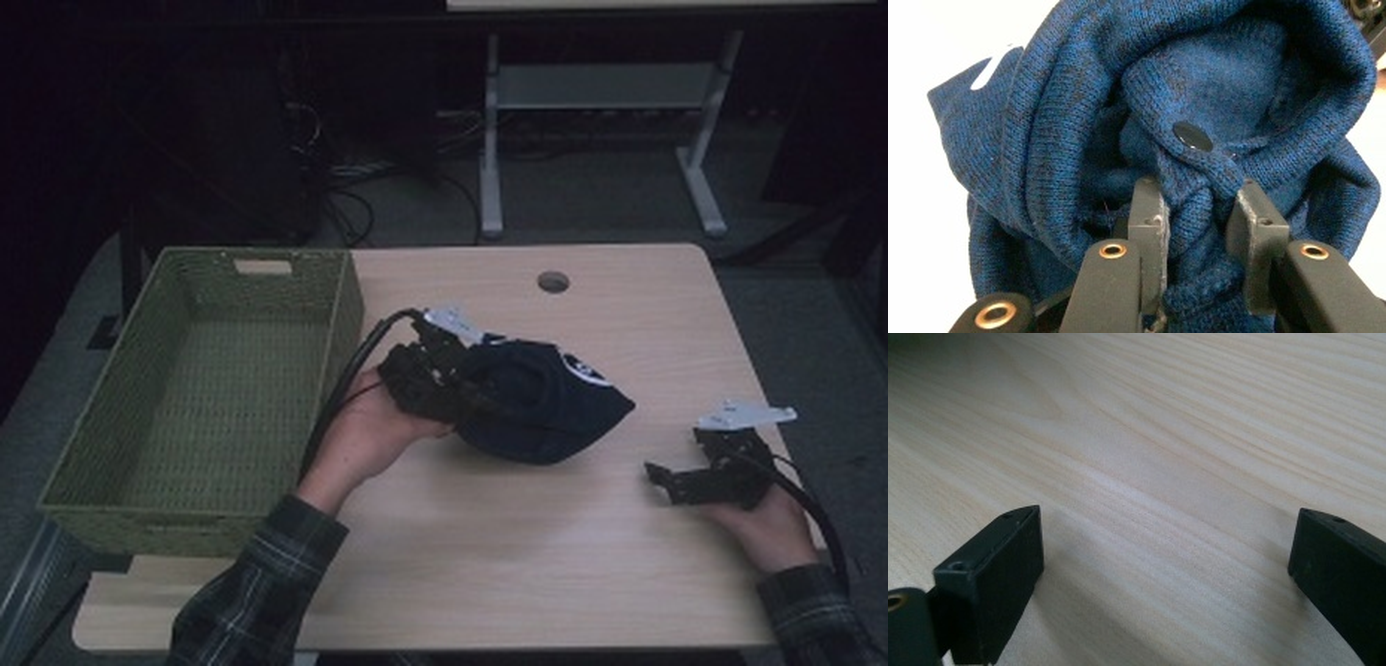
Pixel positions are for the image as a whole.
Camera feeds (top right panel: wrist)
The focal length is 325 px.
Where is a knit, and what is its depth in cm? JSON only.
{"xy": [1177, 112], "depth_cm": 9.3}
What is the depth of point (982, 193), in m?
0.10
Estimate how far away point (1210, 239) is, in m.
0.10
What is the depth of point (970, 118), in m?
0.10
